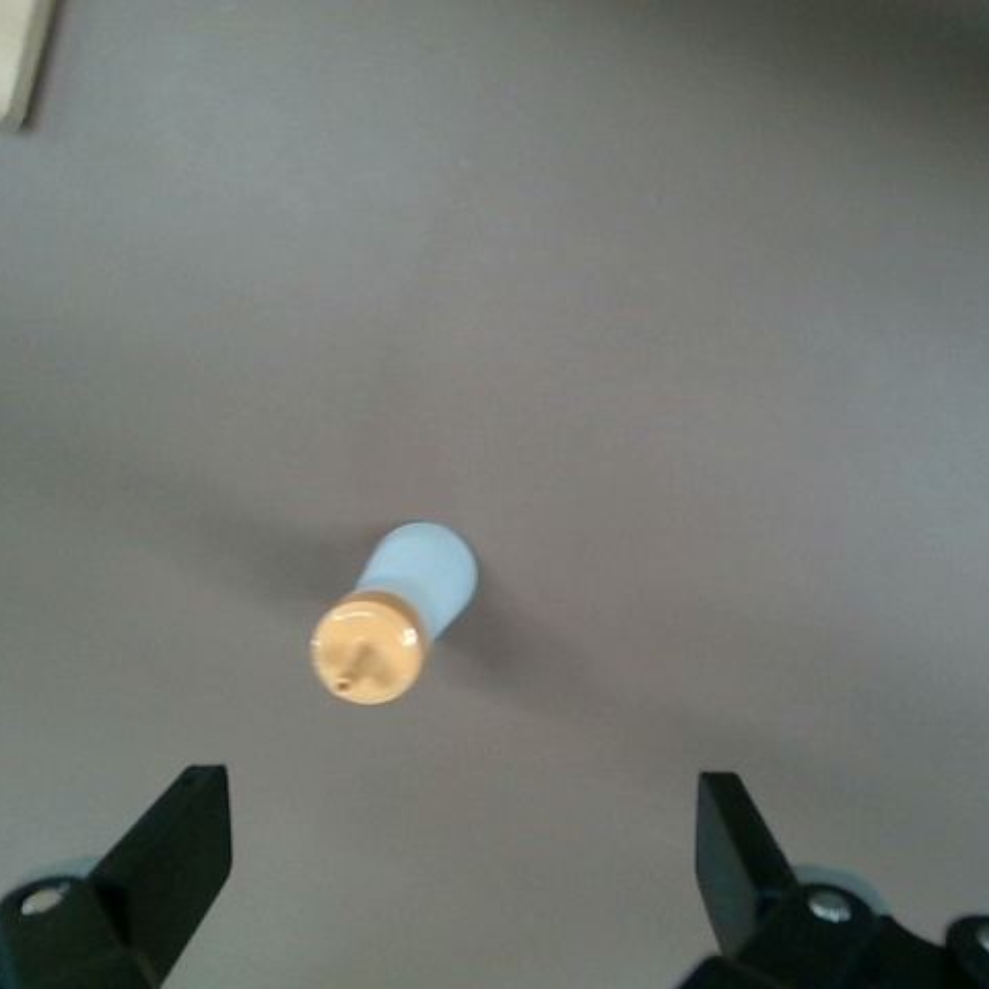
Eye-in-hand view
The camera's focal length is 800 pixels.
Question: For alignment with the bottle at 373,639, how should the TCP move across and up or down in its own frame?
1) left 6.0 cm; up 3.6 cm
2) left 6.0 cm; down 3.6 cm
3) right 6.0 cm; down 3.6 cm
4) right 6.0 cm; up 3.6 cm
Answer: 2

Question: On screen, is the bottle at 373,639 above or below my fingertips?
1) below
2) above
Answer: 2

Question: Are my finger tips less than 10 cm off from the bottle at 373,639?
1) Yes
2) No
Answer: 2

